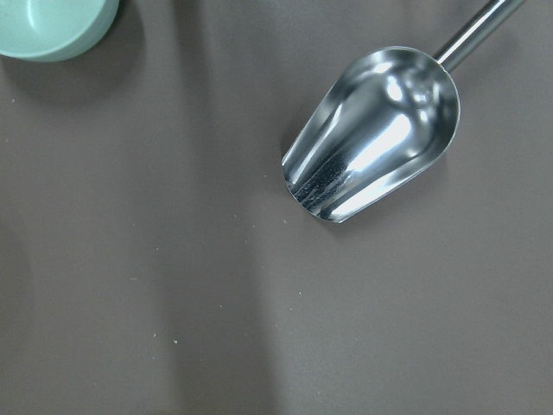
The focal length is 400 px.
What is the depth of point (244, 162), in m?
0.349
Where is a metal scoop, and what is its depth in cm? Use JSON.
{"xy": [371, 133], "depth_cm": 31.8}
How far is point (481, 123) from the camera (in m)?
0.335
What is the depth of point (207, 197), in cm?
35.1
